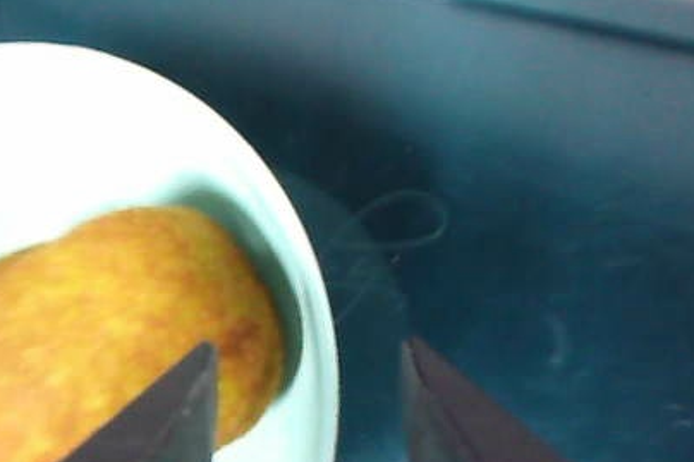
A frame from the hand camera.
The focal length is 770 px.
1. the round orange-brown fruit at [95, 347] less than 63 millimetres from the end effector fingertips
Yes
